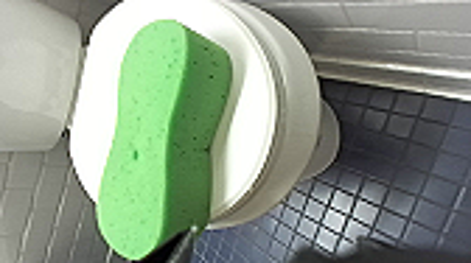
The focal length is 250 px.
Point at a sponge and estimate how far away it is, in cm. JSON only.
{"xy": [164, 132], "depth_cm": 21.7}
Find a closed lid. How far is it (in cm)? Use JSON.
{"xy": [256, 141], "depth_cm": 23.0}
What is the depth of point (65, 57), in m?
0.487
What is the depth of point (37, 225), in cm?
79.1
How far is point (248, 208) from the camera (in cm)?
27.2
